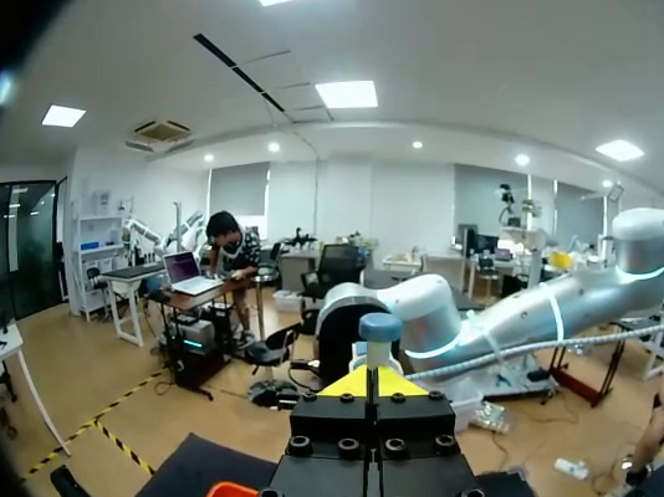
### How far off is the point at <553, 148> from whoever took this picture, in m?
That's 2.59m.

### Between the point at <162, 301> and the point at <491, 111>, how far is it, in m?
I'd say 3.55m.

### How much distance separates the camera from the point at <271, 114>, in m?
Somewhere near 3.11m.

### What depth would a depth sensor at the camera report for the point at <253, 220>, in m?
Estimated at 5.39m.

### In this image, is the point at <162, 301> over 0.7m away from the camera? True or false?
true

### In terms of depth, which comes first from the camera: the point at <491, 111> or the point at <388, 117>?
the point at <491, 111>

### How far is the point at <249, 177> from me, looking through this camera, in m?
Looks like 5.39m.

